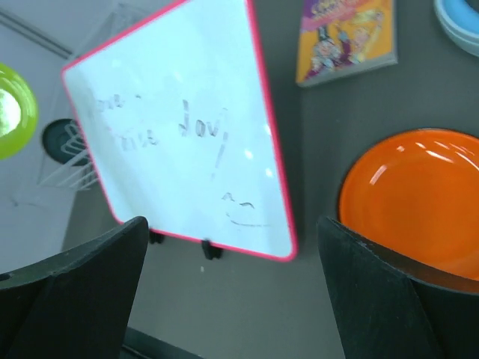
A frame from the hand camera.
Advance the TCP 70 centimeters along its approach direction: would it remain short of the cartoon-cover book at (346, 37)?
no

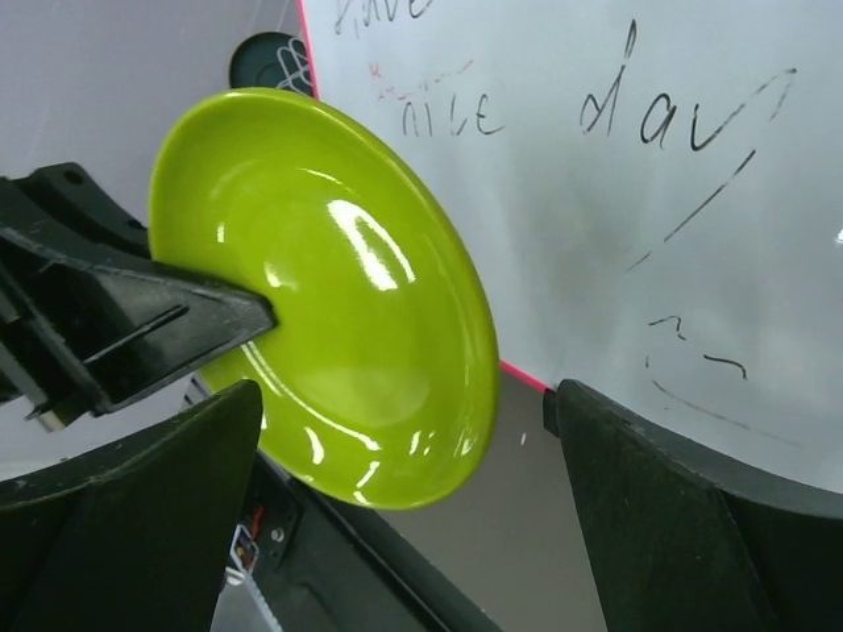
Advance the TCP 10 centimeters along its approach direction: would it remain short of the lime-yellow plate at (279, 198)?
no

